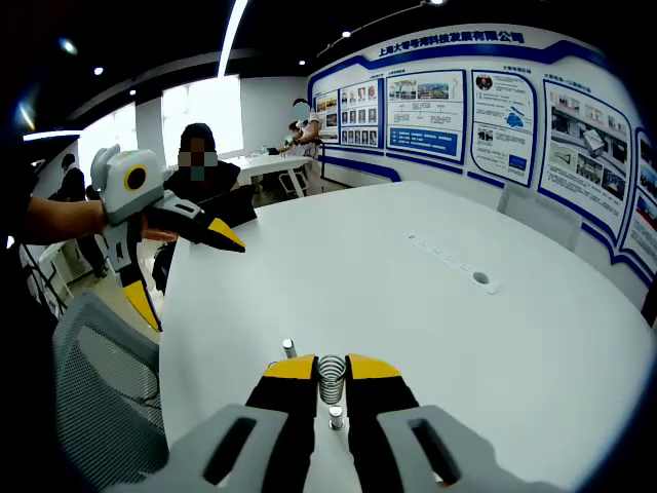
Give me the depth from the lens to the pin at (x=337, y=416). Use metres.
Roughly 0.146 m from the viewpoint.

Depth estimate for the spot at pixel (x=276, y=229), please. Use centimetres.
60.1 cm from the camera.

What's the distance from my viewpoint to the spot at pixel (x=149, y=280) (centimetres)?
Close to 163.9 cm.

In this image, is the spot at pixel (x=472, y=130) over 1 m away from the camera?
Yes

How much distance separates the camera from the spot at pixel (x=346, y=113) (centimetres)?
307.6 cm or so.

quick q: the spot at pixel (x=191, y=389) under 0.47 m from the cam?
Yes

